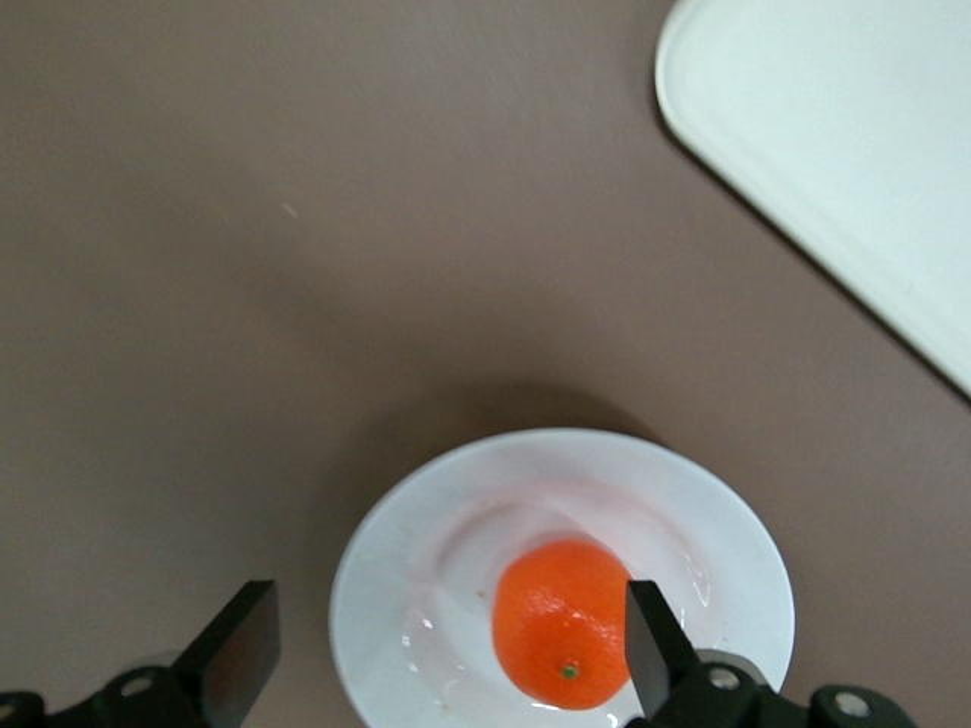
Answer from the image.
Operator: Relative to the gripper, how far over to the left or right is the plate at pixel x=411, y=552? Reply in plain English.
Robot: With respect to the gripper tips, the lateral displacement of the plate at pixel x=411, y=552 is 1.2 in to the left.
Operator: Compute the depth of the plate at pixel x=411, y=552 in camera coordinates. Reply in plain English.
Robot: Along the camera's viewing axis, the plate at pixel x=411, y=552 is 11.7 in out.
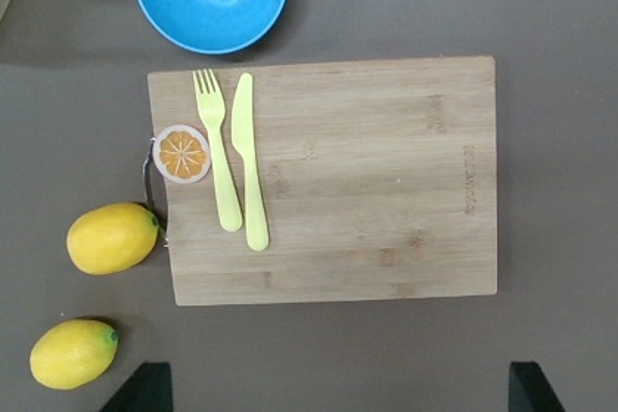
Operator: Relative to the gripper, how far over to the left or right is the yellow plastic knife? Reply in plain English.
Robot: With respect to the gripper tips, the lateral displacement of the yellow plastic knife is 4.4 in to the left.
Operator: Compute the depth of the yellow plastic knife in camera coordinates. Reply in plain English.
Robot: Along the camera's viewing axis, the yellow plastic knife is 21.7 in out.
